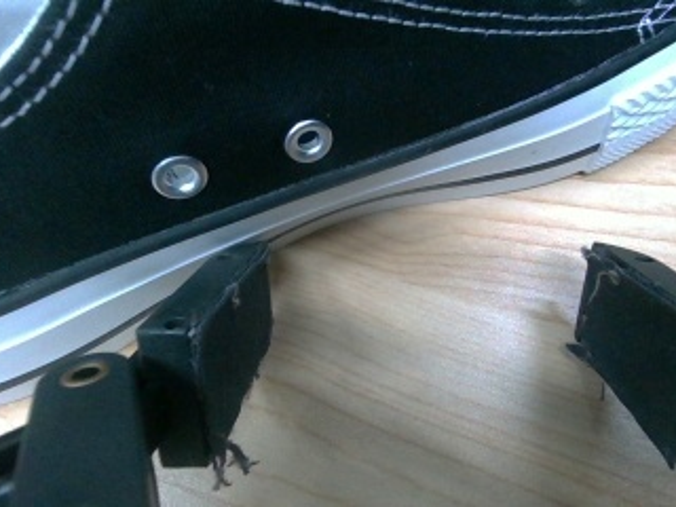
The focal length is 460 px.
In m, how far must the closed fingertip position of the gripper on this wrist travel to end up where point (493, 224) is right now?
0.03

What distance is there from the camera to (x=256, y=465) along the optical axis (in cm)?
9.5

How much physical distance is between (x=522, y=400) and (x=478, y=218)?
47 millimetres

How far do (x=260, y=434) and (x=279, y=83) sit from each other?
0.229ft

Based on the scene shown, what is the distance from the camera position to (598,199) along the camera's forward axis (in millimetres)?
117

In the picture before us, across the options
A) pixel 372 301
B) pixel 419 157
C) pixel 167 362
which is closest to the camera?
pixel 167 362

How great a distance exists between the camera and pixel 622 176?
0.12m

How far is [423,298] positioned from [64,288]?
7.2 centimetres

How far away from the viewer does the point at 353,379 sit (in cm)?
10.1

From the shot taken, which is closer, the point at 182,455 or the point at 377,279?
the point at 182,455

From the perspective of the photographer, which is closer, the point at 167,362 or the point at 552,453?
the point at 167,362

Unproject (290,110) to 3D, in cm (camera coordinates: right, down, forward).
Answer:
(-0.7, -2.3, 7.5)

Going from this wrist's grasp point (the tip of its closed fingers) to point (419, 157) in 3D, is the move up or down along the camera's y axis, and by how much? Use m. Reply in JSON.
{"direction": "up", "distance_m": 0.025}

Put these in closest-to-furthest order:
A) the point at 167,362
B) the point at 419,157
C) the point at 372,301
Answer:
the point at 167,362
the point at 419,157
the point at 372,301

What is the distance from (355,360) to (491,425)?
3.2cm

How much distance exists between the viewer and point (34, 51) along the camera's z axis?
0.06m

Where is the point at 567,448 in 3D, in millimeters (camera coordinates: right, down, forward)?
(47, 40, 90)

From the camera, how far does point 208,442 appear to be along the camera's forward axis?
66 mm

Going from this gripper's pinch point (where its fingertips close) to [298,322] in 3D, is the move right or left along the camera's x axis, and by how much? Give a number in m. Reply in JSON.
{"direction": "left", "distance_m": 0.028}

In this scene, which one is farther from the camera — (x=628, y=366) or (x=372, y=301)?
(x=372, y=301)

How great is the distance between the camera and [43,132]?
0.211 ft

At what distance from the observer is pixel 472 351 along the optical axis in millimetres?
102

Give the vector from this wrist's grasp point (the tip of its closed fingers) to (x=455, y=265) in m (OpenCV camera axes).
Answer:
(0.010, -0.003, 0.001)

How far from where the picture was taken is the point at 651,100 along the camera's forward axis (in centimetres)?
9.9

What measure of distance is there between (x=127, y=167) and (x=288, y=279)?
51 millimetres

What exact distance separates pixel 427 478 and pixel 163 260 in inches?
2.58

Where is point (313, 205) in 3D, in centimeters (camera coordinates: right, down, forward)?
(-0.5, -0.9, 9.1)
